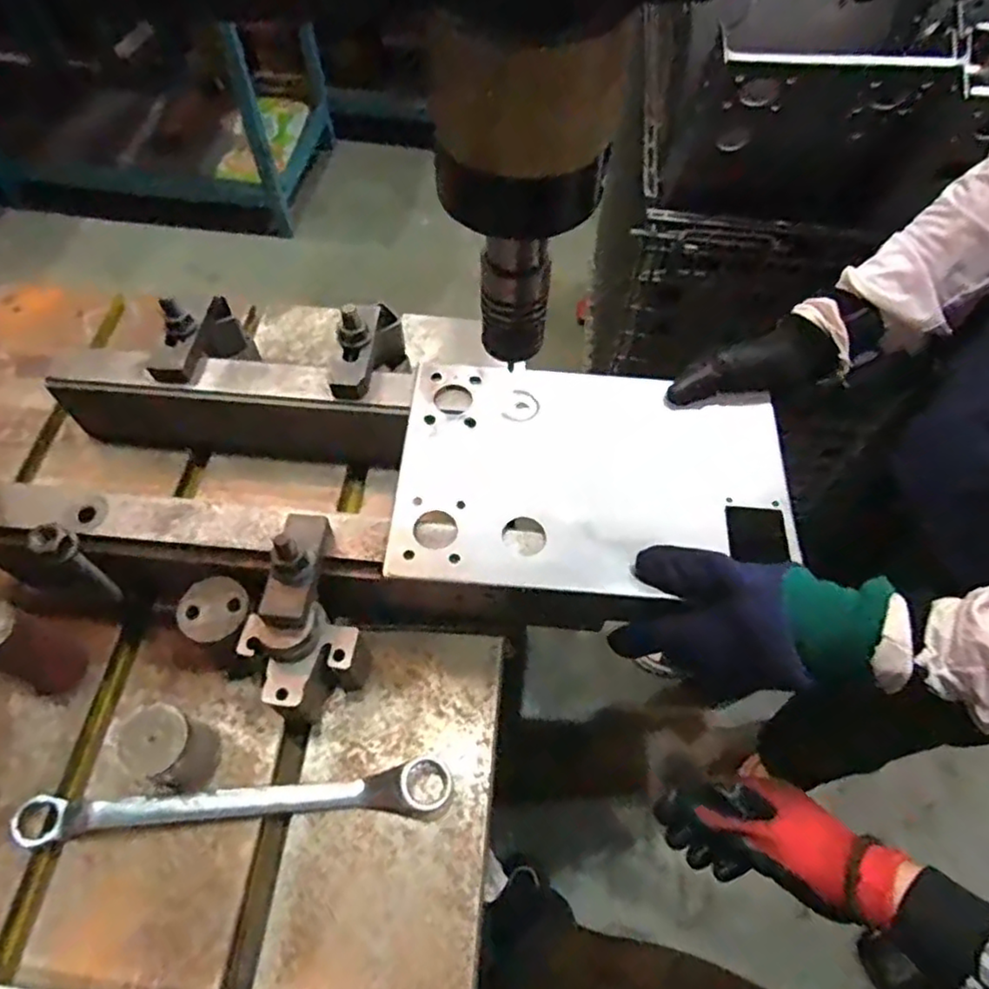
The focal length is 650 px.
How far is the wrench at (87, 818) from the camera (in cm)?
45.5
